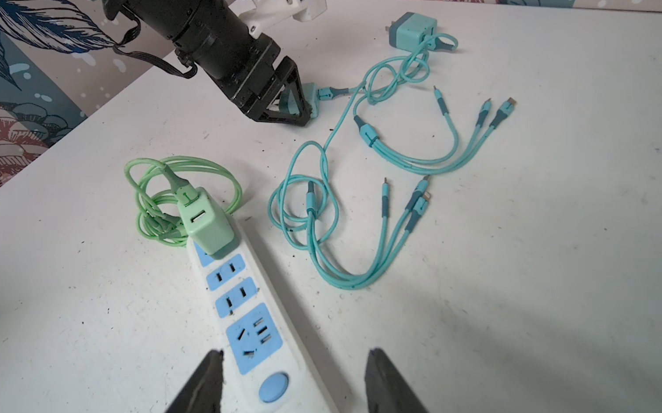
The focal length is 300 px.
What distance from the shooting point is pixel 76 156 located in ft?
1.387

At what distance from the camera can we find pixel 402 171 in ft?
0.979

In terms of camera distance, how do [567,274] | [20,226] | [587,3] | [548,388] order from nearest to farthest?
[548,388] → [567,274] → [20,226] → [587,3]

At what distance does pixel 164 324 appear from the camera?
254 mm

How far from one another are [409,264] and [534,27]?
32.8 cm

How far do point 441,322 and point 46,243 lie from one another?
1.474 ft

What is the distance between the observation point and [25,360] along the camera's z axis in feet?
0.838

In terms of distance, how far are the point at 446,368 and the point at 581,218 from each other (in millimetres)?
149

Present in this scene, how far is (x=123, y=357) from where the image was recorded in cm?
24.4

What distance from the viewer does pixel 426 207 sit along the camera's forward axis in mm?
273

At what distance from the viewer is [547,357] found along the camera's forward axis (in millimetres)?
205

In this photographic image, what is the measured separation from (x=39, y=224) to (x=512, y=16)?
67.1 cm

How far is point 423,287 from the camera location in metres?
0.238

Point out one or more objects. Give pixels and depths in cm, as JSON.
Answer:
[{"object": "long white power strip", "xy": [240, 299], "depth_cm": 22.3}, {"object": "white table", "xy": [536, 254], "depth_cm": 23.8}]

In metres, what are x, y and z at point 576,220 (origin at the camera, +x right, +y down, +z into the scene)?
(0.182, 0.009, 0.247)

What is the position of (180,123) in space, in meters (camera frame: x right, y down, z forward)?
(-0.227, -0.118, 0.415)

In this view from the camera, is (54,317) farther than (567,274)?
Yes

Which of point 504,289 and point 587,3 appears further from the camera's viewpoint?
point 587,3
